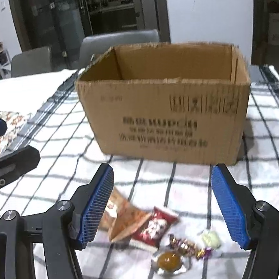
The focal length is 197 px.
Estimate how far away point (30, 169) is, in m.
0.12
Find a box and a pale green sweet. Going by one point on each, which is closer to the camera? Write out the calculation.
Box: pixel (166, 111), depth ≈ 25.0 cm
Pale green sweet: pixel (211, 240), depth ≈ 19.6 cm
Depths: 19.6 < 25.0
Closer: pale green sweet
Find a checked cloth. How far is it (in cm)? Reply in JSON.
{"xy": [271, 156], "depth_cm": 29.8}
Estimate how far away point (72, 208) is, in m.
0.07
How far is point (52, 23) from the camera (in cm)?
153.0
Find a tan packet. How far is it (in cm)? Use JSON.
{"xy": [124, 220], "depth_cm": 21.6}
